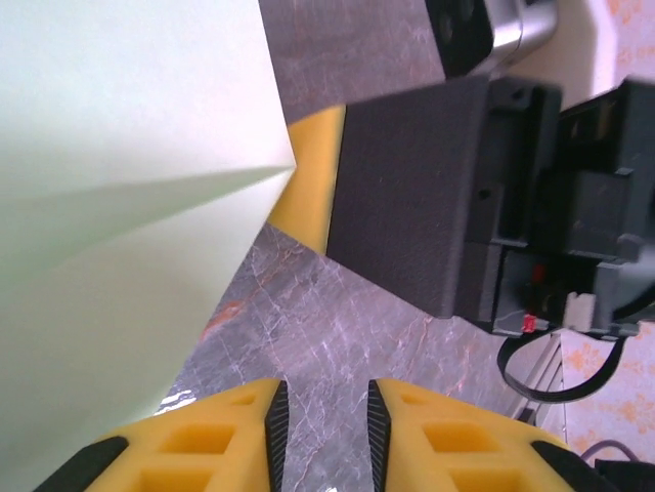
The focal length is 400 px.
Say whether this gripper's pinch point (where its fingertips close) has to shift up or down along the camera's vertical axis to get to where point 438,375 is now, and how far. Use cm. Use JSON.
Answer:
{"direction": "down", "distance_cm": 5.5}

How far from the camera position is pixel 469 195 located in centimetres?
9.5

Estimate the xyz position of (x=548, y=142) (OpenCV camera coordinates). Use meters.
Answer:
(0.057, -0.026, 0.100)

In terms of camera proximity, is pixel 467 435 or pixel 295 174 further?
pixel 295 174

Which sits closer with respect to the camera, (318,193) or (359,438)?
(318,193)

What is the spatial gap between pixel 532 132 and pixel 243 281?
105mm

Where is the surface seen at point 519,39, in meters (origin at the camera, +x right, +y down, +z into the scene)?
(0.062, -0.065, 0.125)

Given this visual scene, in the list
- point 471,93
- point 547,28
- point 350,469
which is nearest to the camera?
point 471,93

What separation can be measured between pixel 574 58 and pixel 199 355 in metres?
0.15

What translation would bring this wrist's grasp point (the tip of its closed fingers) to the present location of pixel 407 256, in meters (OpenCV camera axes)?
(0.019, -0.032, 0.001)

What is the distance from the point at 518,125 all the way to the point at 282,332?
11.3 cm

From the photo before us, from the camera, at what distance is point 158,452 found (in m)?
0.06

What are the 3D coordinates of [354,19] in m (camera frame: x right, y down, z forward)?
(0.017, -0.118, 0.209)

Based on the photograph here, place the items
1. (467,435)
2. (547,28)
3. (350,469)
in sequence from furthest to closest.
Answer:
1. (350,469)
2. (547,28)
3. (467,435)

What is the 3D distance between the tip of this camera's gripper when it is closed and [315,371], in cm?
9.0

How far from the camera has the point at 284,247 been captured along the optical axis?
16.7 centimetres

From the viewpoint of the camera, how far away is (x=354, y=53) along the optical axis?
20.8 cm

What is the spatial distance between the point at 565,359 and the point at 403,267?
2.191ft

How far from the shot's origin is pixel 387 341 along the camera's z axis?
0.751 ft

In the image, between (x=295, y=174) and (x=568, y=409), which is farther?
(x=568, y=409)

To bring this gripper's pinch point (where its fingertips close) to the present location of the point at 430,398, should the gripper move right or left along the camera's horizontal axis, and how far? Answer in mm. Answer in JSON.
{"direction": "right", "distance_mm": 20}

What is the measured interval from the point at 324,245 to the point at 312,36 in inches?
5.08

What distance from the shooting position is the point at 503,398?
15.53 inches

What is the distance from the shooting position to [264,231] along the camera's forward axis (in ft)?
0.52

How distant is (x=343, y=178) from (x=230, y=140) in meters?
0.03

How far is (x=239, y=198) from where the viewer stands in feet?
0.31

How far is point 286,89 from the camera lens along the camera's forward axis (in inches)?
6.67
